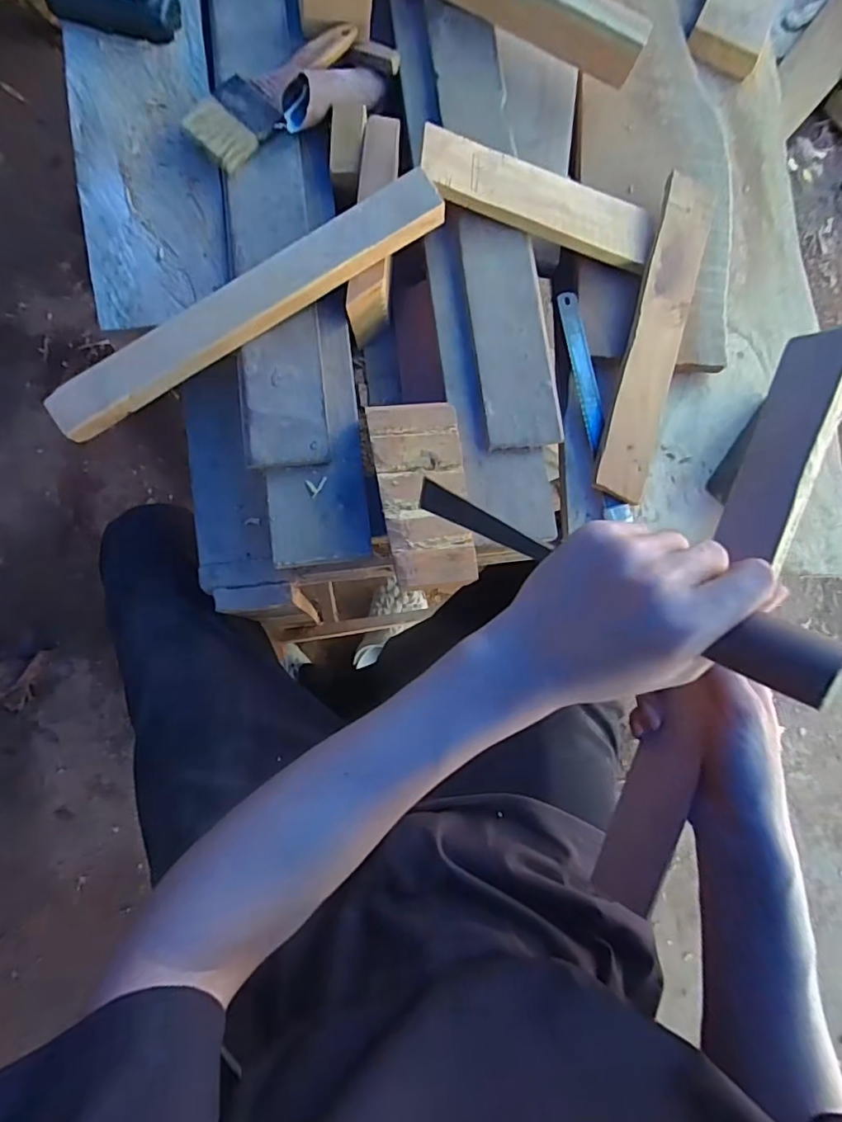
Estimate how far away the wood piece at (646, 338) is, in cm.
51.3
